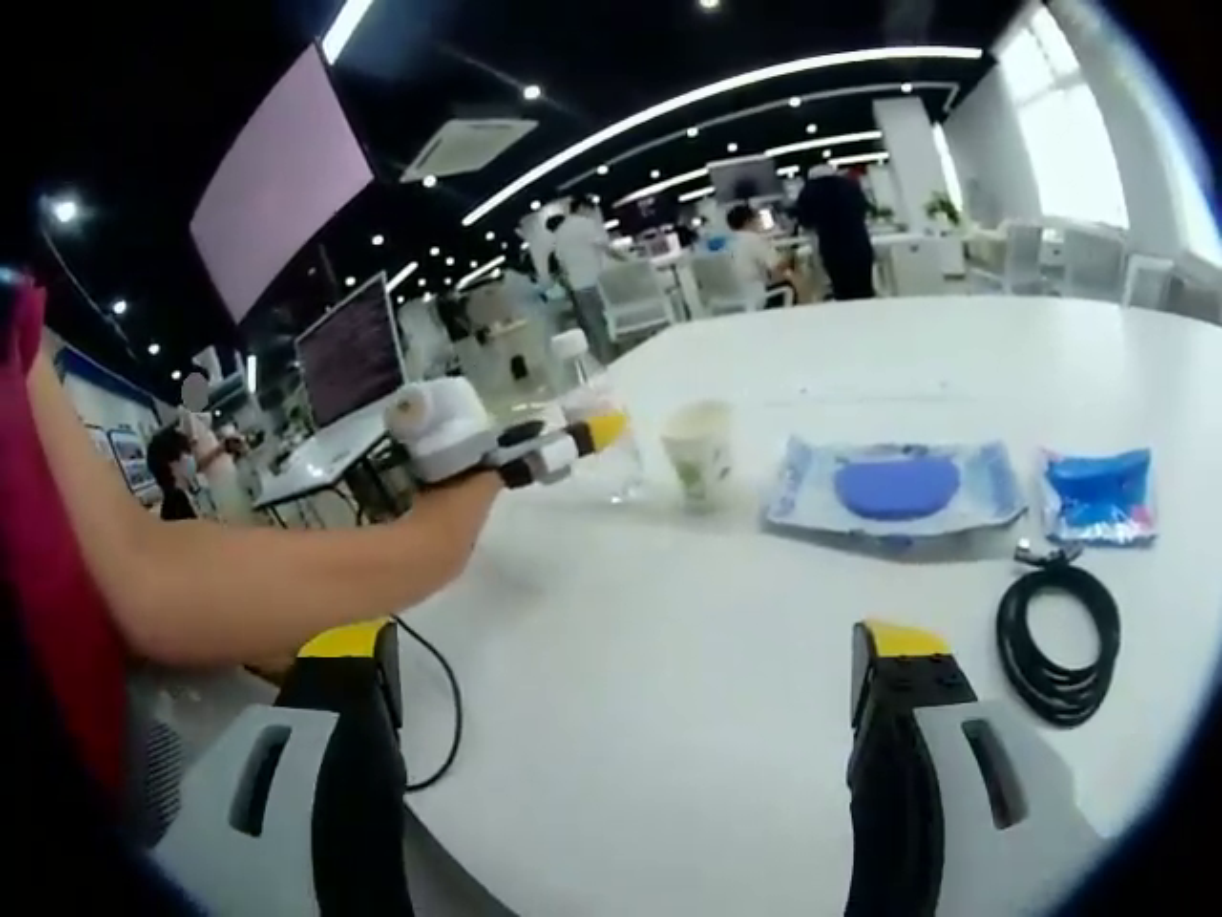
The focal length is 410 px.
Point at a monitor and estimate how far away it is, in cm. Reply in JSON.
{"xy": [350, 352], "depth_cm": 63.9}
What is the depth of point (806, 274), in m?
2.525
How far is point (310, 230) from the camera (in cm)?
47.2
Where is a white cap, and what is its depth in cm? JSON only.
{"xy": [569, 344], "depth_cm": 36.1}
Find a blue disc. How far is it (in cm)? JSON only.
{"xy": [909, 488], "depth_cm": 25.2}
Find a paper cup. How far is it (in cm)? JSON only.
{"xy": [697, 430], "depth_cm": 34.6}
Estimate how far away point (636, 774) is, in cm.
16.4
